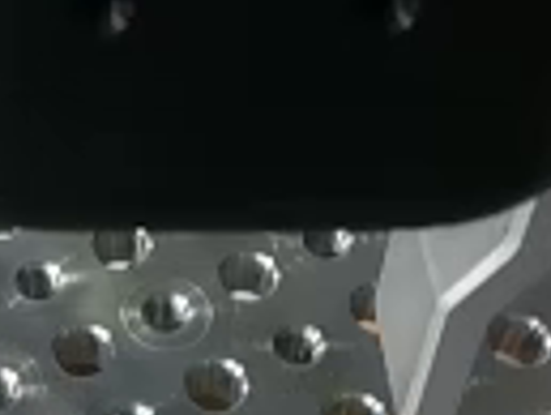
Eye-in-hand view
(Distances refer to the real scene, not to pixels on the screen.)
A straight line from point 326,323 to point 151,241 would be 1 inch long.
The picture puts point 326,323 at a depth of 8 inches.
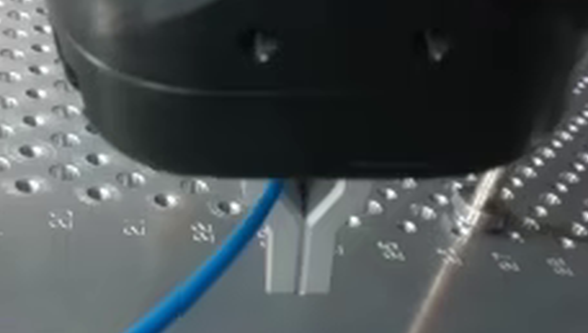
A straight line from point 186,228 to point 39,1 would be 7 inches long.
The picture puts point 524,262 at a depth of 10 inches.
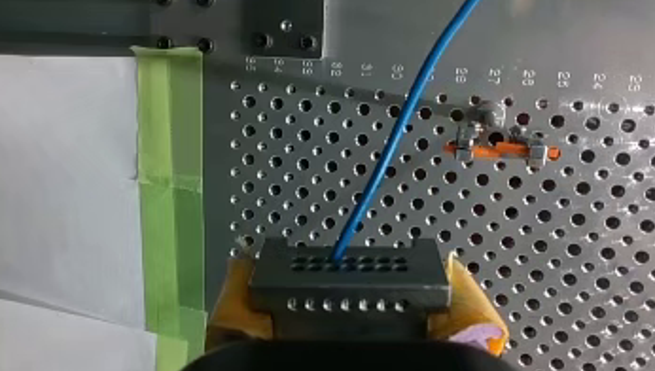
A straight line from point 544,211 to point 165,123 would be 10 inches long.
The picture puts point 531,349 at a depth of 15 inches.
